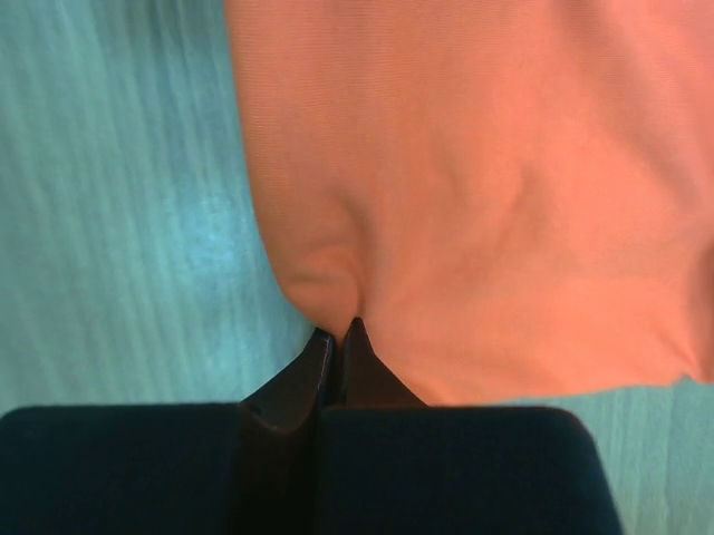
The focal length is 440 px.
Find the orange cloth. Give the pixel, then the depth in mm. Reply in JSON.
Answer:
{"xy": [491, 178], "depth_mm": 151}

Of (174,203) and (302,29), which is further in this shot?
(174,203)

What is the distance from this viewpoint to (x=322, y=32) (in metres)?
0.133

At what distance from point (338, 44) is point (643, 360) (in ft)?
0.565

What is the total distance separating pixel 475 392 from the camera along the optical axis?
17.8 centimetres

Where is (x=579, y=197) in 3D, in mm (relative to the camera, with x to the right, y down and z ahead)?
(79, -26, 156)

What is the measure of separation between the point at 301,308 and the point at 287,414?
7.7cm

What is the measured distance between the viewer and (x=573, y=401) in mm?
193

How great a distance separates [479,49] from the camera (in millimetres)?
138

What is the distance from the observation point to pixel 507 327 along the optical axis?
0.170m

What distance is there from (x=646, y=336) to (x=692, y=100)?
90 mm

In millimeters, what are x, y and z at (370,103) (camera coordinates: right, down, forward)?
(4, -54, 141)

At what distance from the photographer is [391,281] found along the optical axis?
15.8 cm

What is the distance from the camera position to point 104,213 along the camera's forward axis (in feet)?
0.500

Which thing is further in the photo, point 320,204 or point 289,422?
point 320,204

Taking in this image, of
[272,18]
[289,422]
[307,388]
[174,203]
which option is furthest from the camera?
[174,203]

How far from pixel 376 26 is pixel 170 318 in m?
0.125

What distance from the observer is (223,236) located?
15.9cm
